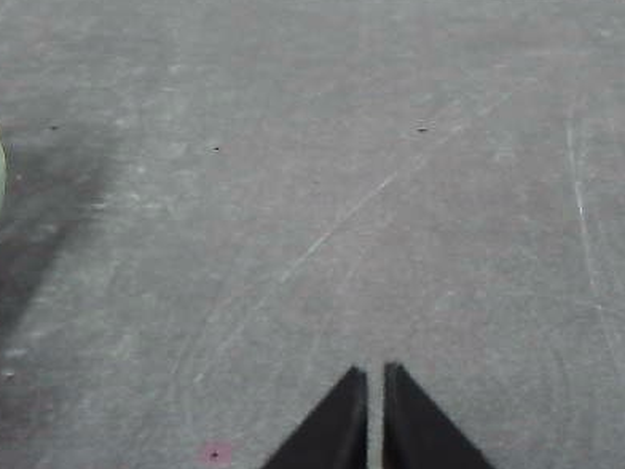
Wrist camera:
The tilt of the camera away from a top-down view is 54 degrees.
